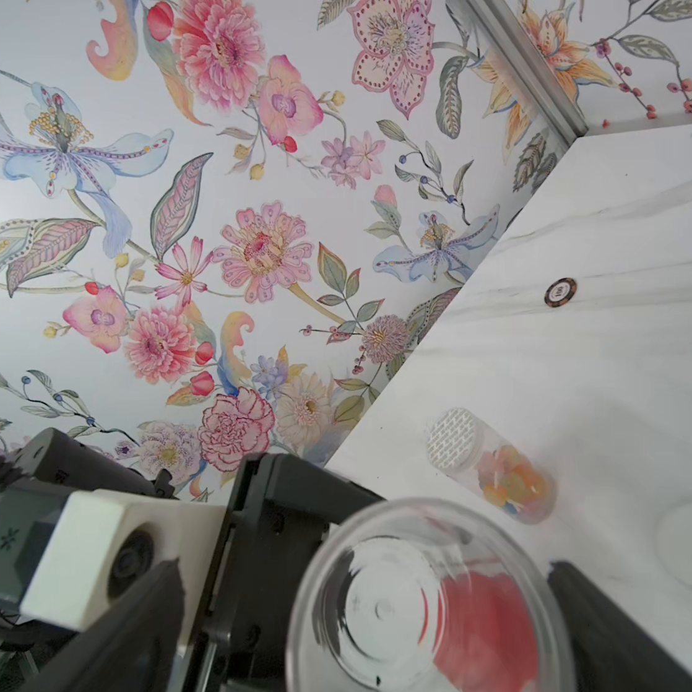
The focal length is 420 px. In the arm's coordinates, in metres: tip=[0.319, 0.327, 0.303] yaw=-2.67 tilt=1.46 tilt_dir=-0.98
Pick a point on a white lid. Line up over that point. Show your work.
White lid: at (457, 431)
Going straight down, the gripper lands at: (366, 592)
Gap right in the image ≈ -0.064 m, after correcting for the viewing angle (in raw pixels, the point is right of the landing spot)
Gap up in the image ≈ 0.205 m
Image right, in the arm's axes = (cos(yaw), sin(yaw)) = (cos(-2.67), sin(-2.67)) = (-0.891, -0.454)
Image up, in the arm's axes = (-sin(yaw), cos(yaw)) = (0.454, -0.891)
Move = gap right × image right + gap up × image up = -0.064 × (-0.891, -0.454) + 0.205 × (0.454, -0.891) = (0.150, -0.154) m
Target = tip + move = (0.319, 0.327) + (0.150, -0.154) = (0.469, 0.173) m
Distance to move = √(0.150² + (-0.154)²) = 0.215 m
Lined up before the move (within 0.02 m)? 0.215 ≥ 0.02, so no
